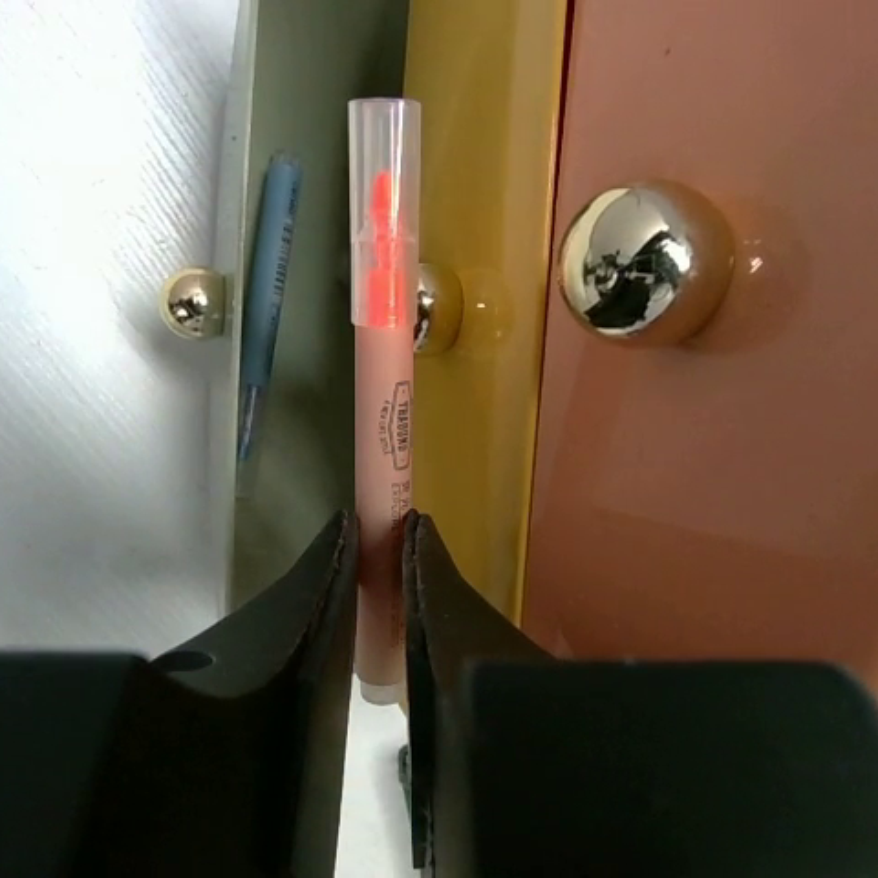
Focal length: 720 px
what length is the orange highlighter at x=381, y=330 0.119 metres
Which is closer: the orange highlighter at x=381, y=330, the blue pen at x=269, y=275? the orange highlighter
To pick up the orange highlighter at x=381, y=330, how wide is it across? 0.012 metres
